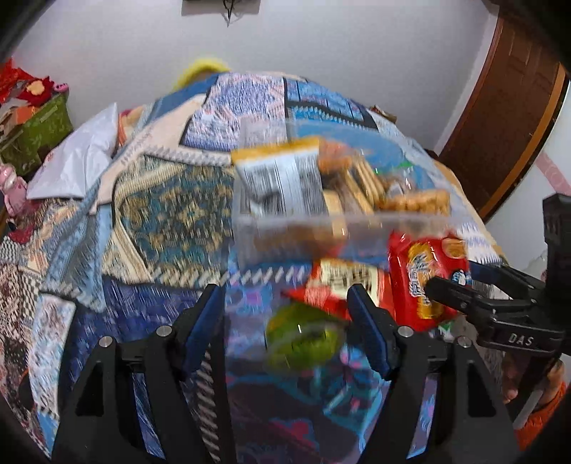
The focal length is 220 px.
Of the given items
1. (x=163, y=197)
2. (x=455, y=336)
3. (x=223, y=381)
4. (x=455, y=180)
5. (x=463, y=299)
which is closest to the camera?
(x=463, y=299)

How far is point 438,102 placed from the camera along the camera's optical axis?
1312mm

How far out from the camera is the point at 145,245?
0.661 feet

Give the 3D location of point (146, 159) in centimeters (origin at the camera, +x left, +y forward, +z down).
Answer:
(19.3, 24.7, -9.9)

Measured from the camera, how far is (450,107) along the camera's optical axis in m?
1.35

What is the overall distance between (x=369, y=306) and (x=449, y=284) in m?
0.09

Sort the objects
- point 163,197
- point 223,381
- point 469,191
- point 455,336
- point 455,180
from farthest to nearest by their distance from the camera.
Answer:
point 469,191
point 455,180
point 163,197
point 455,336
point 223,381

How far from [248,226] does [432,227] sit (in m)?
0.17

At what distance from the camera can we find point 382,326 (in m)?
0.08

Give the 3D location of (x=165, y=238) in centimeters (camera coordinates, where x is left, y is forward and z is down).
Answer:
(13.0, 21.2, 0.9)

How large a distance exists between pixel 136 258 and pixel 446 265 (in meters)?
0.30

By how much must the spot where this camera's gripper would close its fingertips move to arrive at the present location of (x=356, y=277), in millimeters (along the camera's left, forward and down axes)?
(-52, 22, 0)

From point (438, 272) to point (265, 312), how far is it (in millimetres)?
149

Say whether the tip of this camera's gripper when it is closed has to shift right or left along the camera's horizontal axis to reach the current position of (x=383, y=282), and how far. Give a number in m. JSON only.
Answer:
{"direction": "right", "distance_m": 0.070}

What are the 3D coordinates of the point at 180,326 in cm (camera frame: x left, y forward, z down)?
(4.2, 7.4, 3.8)

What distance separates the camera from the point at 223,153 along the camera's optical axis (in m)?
0.30

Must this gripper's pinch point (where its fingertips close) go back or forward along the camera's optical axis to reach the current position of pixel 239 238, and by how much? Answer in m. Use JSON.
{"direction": "forward", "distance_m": 0.028}

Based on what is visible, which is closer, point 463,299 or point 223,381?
point 463,299

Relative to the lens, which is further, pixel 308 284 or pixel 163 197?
pixel 163 197

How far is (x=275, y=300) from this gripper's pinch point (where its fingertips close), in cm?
5.5

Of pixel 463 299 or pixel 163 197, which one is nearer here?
pixel 463 299

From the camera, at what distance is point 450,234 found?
6.58 inches

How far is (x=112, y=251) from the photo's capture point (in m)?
0.19

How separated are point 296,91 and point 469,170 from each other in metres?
1.92

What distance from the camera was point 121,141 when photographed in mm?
508

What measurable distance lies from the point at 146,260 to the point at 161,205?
0.08 meters

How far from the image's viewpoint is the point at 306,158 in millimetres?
155
